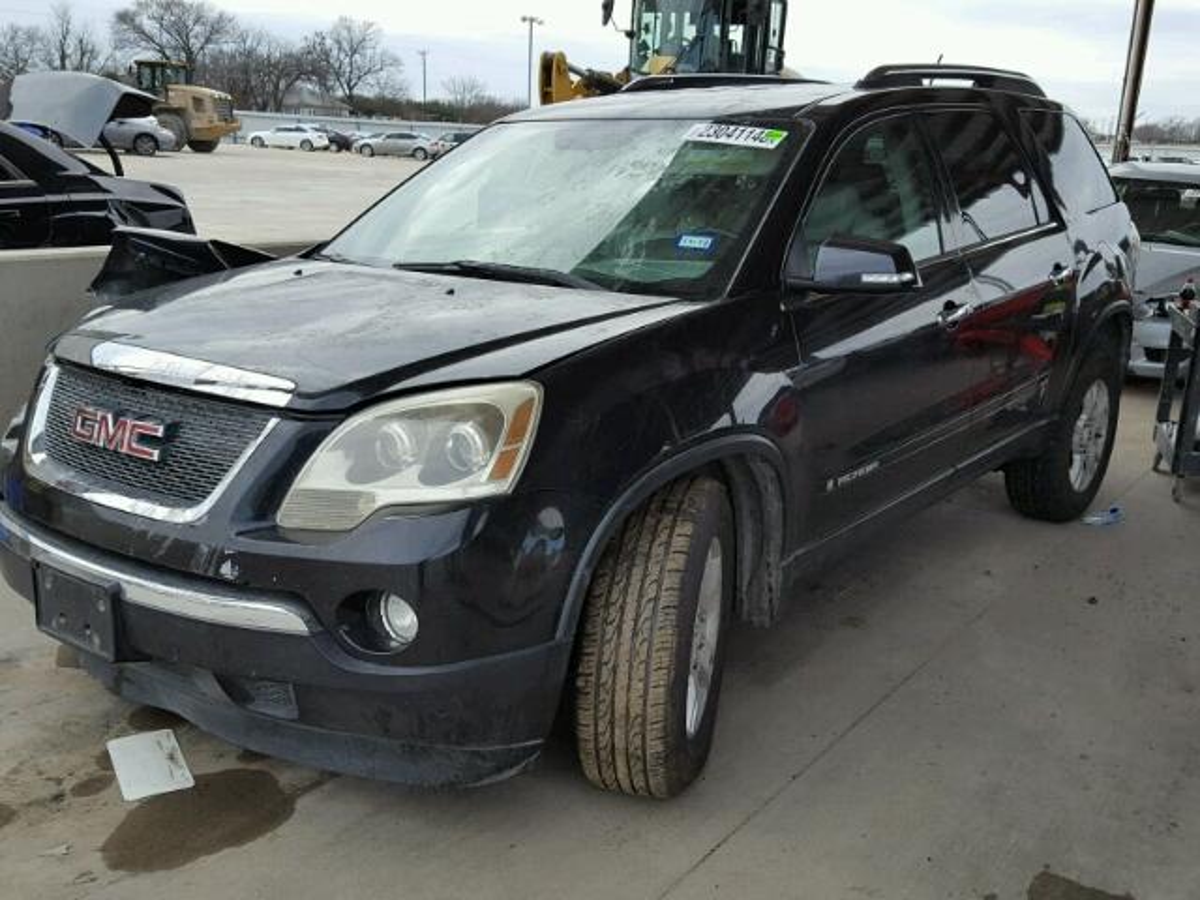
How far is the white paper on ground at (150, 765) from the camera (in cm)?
302.1
